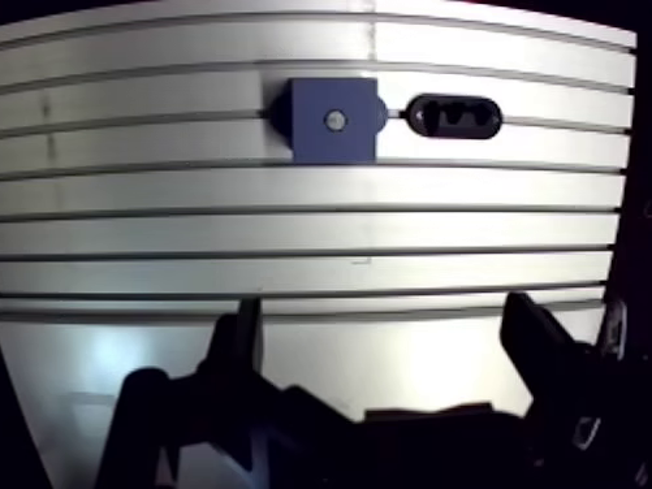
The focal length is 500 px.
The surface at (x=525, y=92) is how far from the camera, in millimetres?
496 millimetres

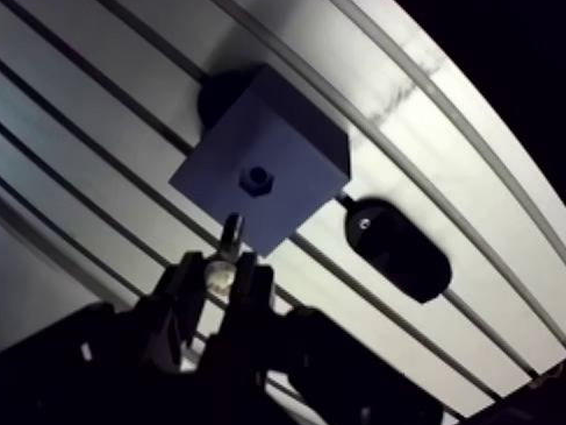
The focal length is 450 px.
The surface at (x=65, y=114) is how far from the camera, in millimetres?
314 millimetres

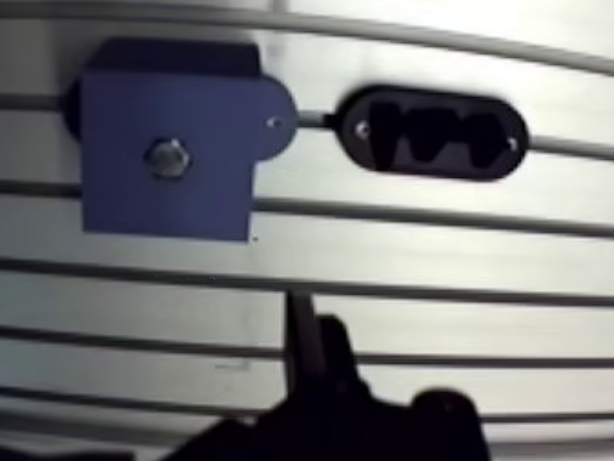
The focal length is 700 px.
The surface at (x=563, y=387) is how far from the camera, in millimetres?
460 millimetres

